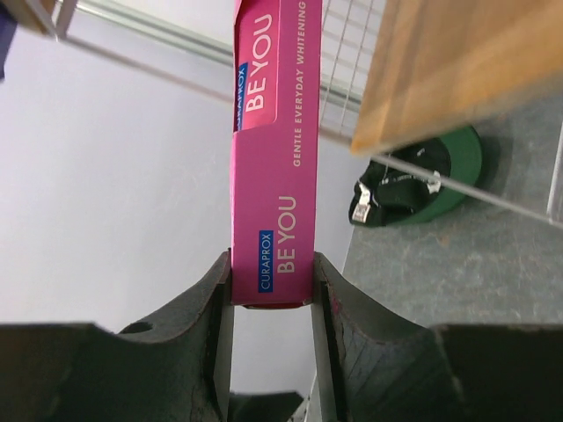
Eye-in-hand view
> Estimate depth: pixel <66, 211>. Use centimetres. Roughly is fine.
I'd estimate 64 centimeters.
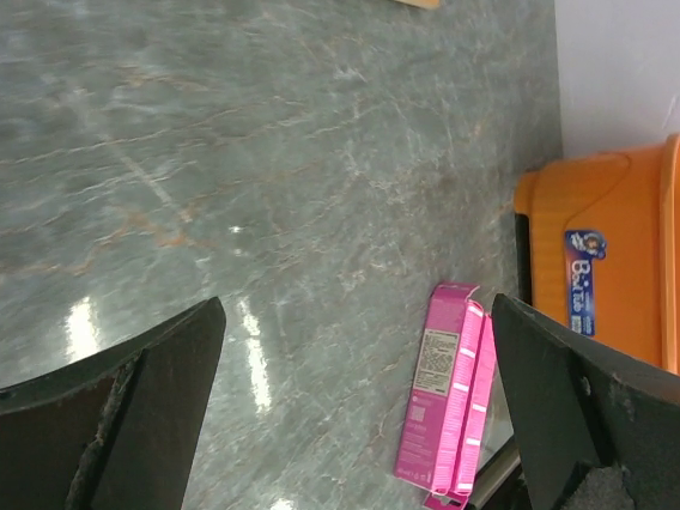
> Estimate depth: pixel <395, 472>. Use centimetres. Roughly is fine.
I'd estimate 39 centimeters.
